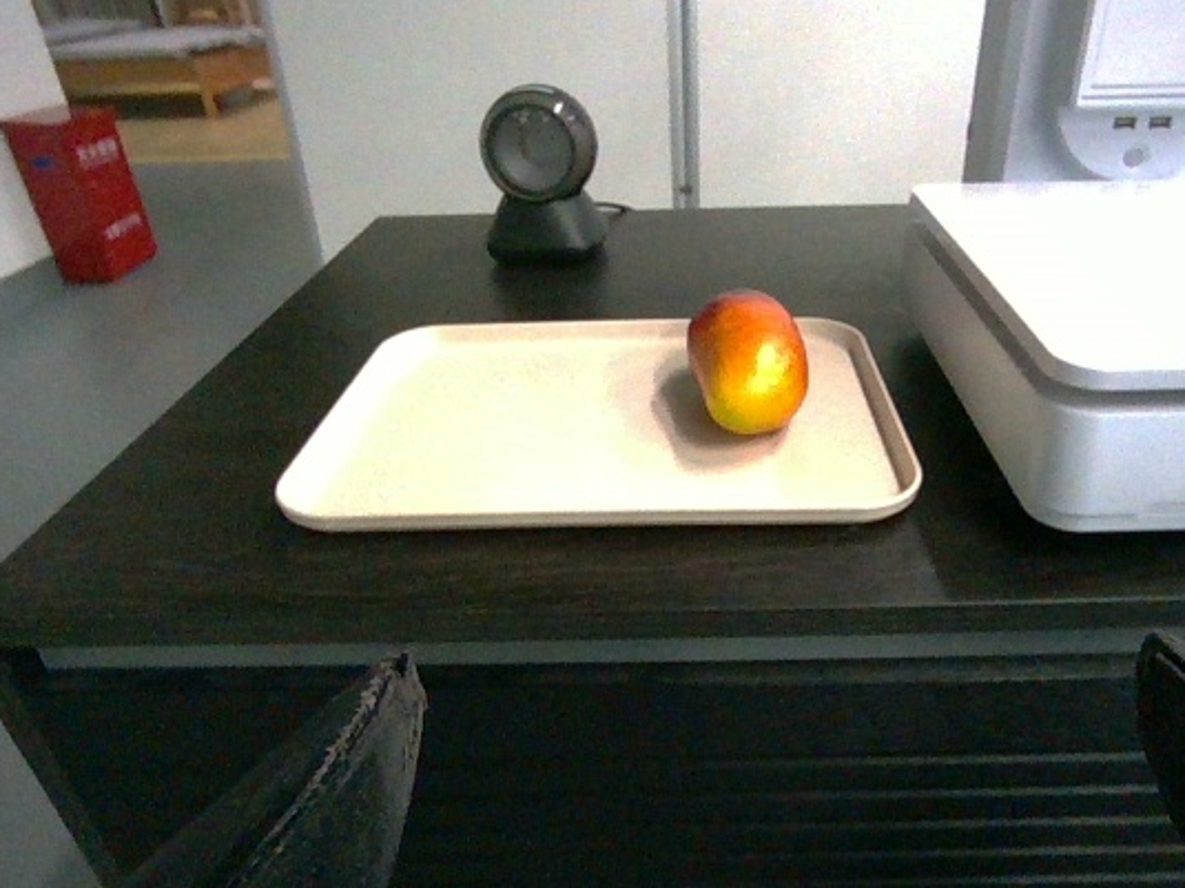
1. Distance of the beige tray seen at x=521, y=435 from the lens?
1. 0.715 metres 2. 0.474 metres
2
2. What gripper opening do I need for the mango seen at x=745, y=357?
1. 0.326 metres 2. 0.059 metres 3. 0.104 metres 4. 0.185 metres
2
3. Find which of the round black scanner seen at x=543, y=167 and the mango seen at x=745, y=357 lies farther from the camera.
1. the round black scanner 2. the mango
1
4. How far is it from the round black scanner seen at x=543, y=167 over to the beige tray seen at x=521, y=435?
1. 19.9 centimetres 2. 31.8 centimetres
2
